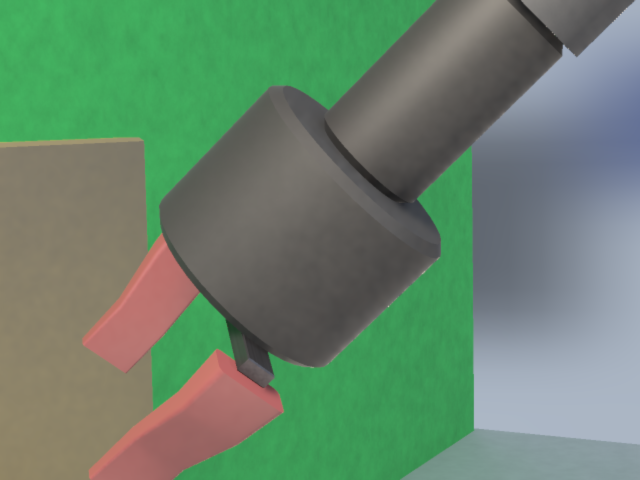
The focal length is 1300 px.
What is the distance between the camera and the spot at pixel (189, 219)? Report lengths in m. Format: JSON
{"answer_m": 0.43}
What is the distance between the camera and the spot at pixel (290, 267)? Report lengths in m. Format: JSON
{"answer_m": 0.42}
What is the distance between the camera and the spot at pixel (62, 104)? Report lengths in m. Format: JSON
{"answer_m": 2.89}
